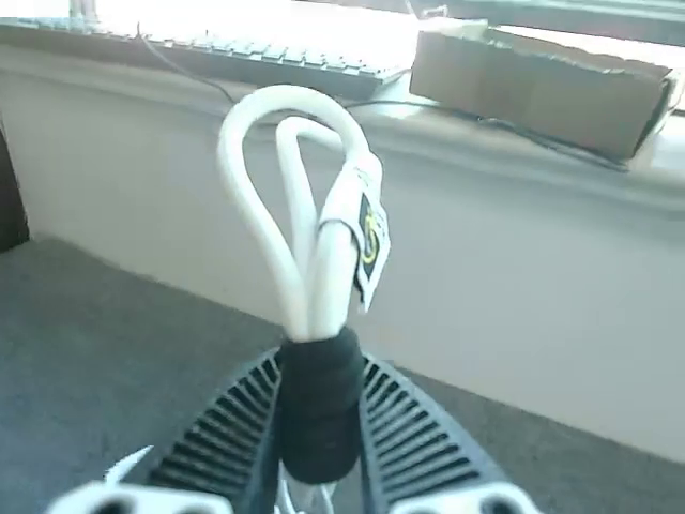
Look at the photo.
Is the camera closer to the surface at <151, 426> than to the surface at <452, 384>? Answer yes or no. yes
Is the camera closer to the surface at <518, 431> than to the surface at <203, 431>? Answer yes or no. no
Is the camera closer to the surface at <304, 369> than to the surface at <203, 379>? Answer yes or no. yes
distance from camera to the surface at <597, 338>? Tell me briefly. Roughly 42.6 cm.
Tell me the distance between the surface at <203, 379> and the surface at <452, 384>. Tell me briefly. Roughly 25.7 cm in a straight line.
